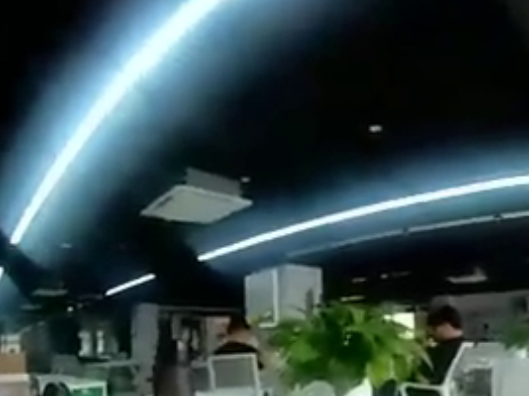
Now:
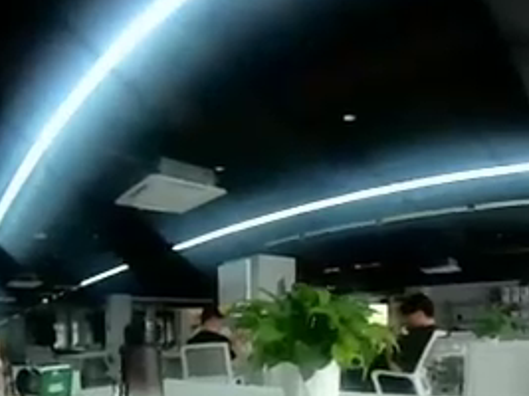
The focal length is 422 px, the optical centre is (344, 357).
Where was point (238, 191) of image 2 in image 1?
[264, 201]
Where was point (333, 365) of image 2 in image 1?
[366, 383]
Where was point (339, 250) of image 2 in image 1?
[366, 260]
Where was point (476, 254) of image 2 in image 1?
[502, 263]
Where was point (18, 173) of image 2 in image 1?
[43, 184]
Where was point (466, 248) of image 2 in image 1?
[492, 257]
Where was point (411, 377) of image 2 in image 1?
[439, 389]
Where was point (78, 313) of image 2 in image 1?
[103, 322]
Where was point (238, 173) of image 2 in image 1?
[264, 184]
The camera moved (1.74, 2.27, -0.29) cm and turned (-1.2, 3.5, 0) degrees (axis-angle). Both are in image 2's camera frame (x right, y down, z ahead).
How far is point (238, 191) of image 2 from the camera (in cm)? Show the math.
Same point in image 1: (264, 201)
Lens distortion: too large to triangulate
Depth ≈ 399.0 cm
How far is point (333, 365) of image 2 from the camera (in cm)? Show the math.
Same point in image 1: (366, 383)
Lens distortion: small
Corrected for the turn = (366, 383) rotated by (1.2, -3.5, 0) degrees = (340, 374)
Parallax in y = 374 - 365 = 9 px, too small to triangulate
Depth ≈ 104.2 cm
